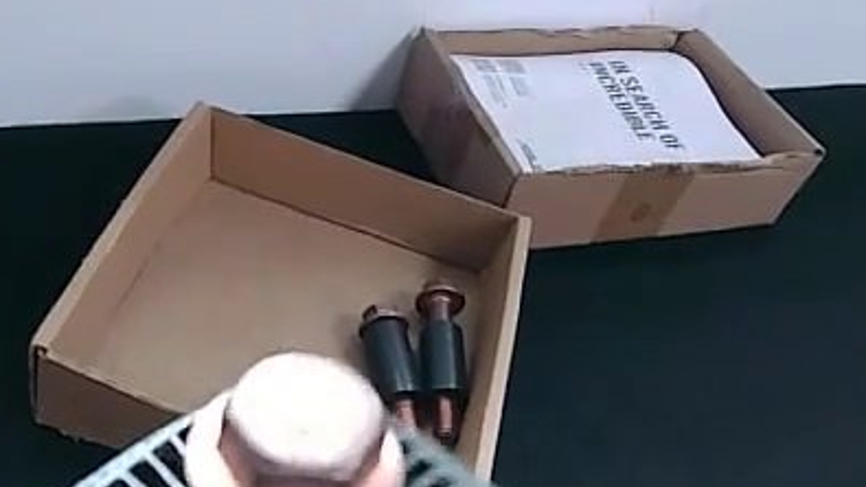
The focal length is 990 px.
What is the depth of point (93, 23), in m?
0.435
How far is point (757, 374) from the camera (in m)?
0.461
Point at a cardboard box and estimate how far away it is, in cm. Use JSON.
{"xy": [597, 202], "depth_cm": 48.0}
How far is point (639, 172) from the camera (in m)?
0.476
